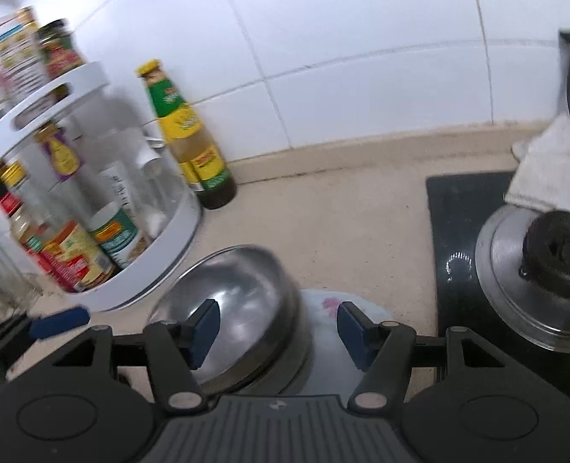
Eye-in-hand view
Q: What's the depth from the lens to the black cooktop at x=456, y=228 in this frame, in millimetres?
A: 319
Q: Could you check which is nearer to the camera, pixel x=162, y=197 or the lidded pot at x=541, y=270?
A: lidded pot at x=541, y=270
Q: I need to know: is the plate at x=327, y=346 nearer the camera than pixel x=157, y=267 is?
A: Yes
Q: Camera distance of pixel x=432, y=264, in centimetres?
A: 30.4
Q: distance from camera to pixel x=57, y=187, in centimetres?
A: 33.4
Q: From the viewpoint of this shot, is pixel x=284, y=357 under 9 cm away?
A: No
